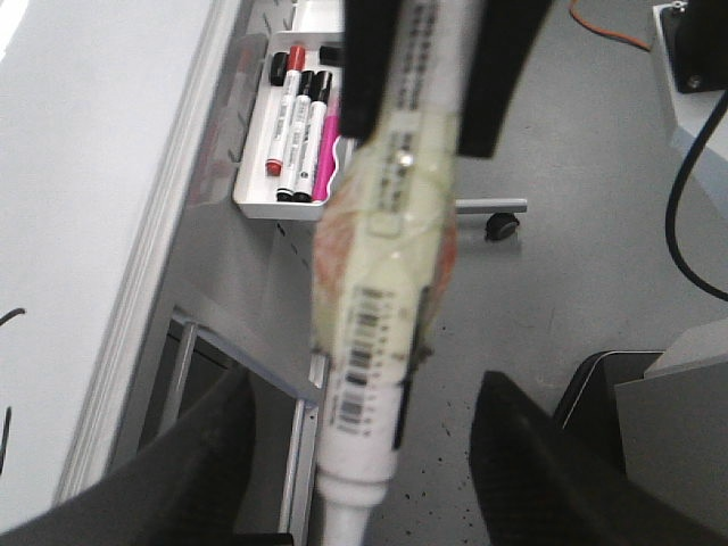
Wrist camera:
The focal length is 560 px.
<question>Checking: how far is the surface at (258, 275) from my camera right now?</question>
<answer>514 mm.</answer>
<question>Checking: how far is the surface at (388, 261) from my camera right now?</question>
<answer>91 mm.</answer>
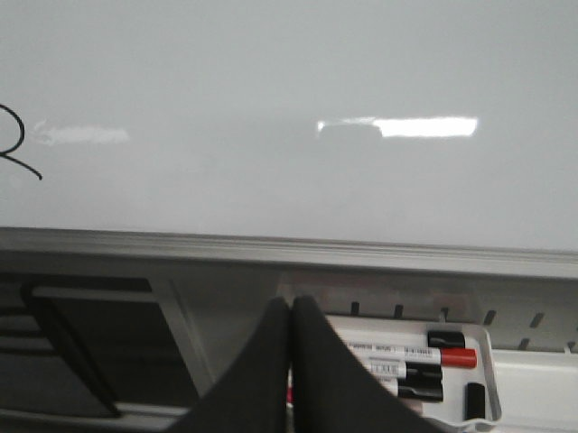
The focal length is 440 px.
<question>Checking: how far is the surface at (325, 182) from my camera right now?</question>
<answer>299 mm.</answer>
<question>Checking: how far is the surface at (513, 143) from my camera right now?</question>
<answer>276 mm.</answer>
